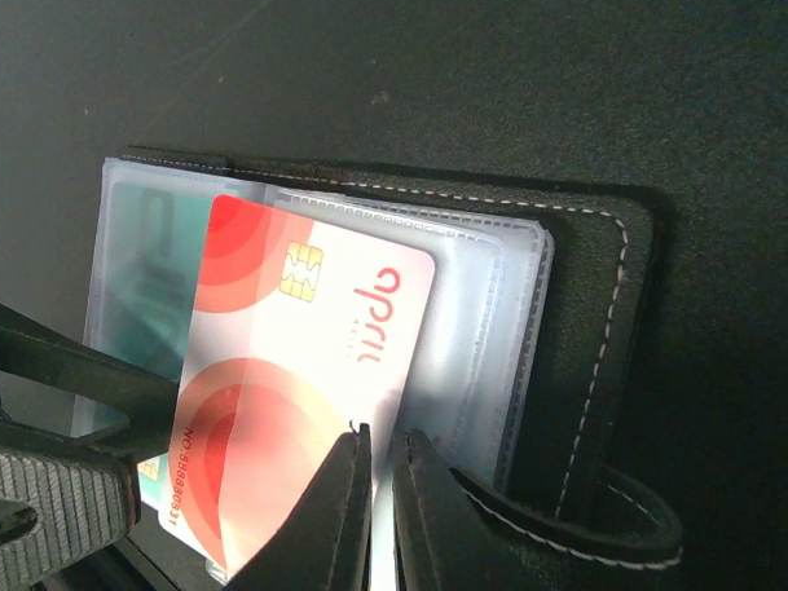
[request] Looking at the gripper, is the black card holder at 593,320 off to its left or its right?
[reply] right
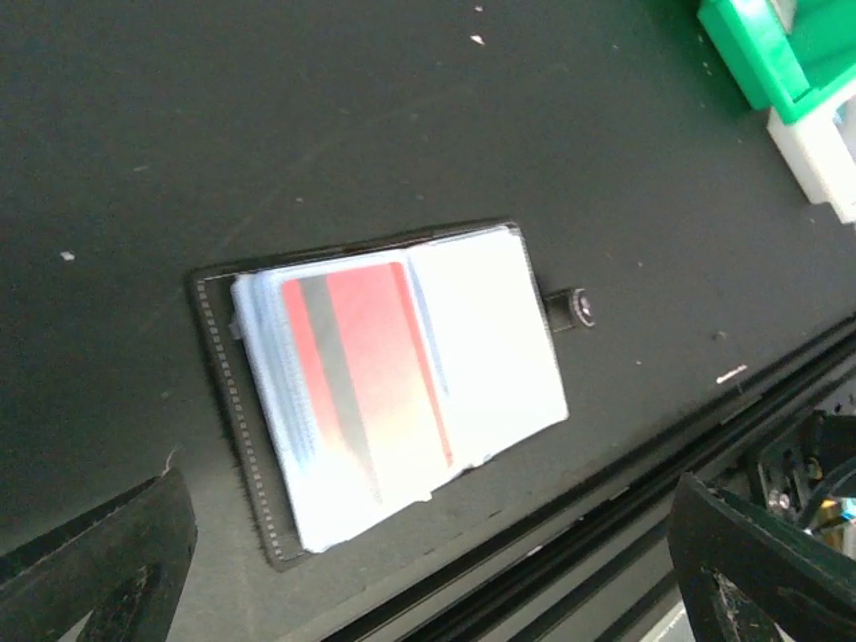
[request] Looking at the gripper, is the card holder at 389,388 off to its left or its right?
[reply] left
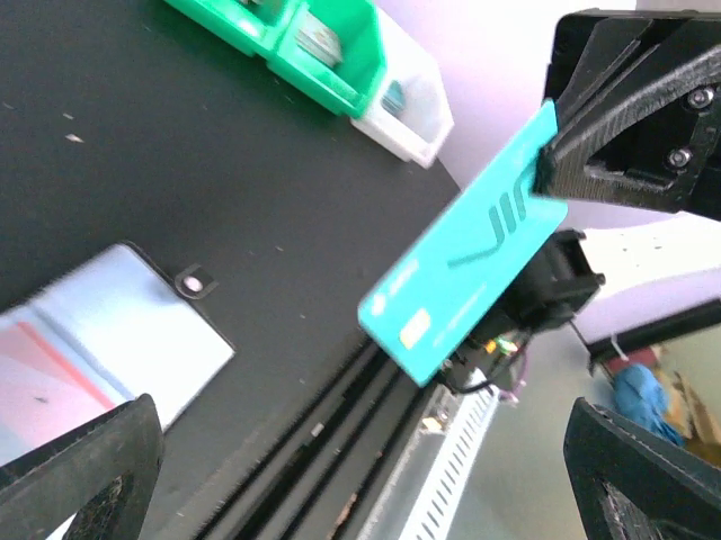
[request] Looking at the gripper, is the teal credit card at 462,276 off to its left or its right?
[reply] right
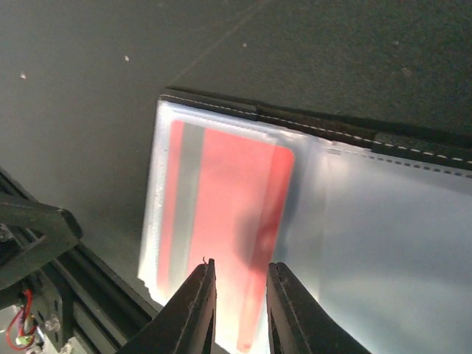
[request] Looking at the gripper, is the card holder at 398,244 off to its left or its right?
[reply] right
